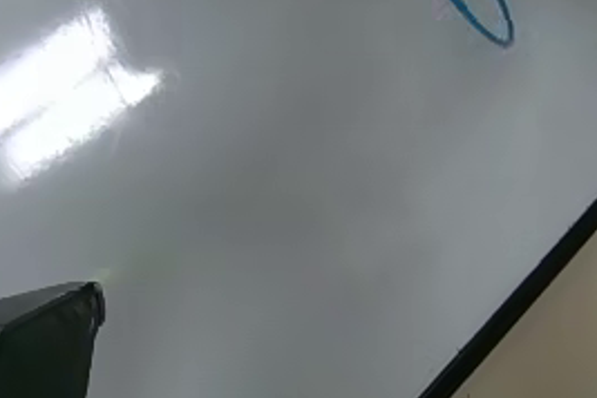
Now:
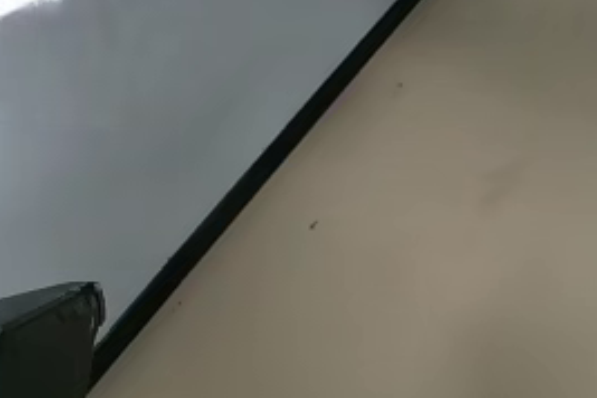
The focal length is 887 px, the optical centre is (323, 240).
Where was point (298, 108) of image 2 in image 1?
out of view
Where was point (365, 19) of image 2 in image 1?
out of view
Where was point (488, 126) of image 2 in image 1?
out of view
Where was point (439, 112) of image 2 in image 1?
out of view
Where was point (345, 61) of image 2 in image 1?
out of view
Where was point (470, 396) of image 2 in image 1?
out of view
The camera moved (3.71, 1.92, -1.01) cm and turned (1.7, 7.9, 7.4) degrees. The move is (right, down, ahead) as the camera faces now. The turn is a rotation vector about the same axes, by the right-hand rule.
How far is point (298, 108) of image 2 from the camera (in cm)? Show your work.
Same point in image 1: out of view, so can't triangulate
Depth ≈ 20.2 cm
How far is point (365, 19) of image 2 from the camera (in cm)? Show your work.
Same point in image 1: out of view, so can't triangulate
Depth ≈ 21.9 cm
